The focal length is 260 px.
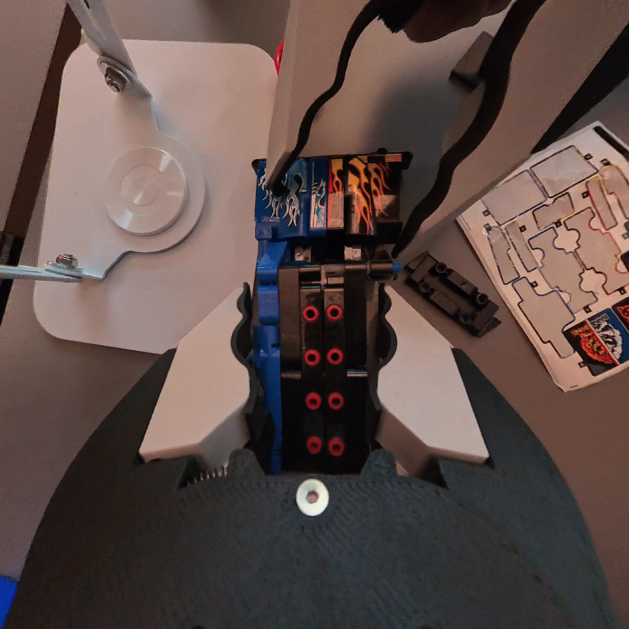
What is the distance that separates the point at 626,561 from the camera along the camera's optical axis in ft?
0.541

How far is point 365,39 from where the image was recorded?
184mm

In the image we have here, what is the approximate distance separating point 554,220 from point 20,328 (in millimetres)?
392

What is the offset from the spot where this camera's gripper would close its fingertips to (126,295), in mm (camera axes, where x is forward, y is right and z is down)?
(43, -138, 1)

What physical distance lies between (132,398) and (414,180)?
197 mm

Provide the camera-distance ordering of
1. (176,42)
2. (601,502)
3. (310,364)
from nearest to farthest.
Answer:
(310,364)
(601,502)
(176,42)

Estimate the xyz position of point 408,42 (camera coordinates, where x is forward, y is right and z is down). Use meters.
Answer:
(0.181, 0.064, -0.186)

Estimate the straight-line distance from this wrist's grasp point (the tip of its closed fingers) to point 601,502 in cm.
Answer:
22.6

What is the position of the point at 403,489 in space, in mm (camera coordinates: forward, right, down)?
(50, 17, 33)

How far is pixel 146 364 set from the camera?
0.642 feet

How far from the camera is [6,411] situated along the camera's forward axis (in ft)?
0.674

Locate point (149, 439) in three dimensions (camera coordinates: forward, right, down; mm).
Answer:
(63, -39, 30)

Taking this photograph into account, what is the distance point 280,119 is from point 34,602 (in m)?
0.138

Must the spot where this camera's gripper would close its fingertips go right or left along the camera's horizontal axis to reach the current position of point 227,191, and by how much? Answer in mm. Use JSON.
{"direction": "left", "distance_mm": 62}

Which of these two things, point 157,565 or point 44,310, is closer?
point 157,565

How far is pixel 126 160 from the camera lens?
186mm

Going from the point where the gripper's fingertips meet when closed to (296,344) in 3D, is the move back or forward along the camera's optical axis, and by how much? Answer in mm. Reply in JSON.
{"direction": "back", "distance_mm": 54}

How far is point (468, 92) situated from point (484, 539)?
0.241 metres

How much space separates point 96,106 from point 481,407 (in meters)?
0.302

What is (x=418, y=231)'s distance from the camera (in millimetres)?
118

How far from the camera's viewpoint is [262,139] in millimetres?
187

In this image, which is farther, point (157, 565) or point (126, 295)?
point (126, 295)

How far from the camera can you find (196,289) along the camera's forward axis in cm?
19.0

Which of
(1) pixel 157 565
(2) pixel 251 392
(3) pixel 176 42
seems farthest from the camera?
(3) pixel 176 42

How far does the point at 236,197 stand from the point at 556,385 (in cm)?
24.8

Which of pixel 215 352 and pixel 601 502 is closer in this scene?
pixel 215 352

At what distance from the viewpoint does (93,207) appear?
196 mm
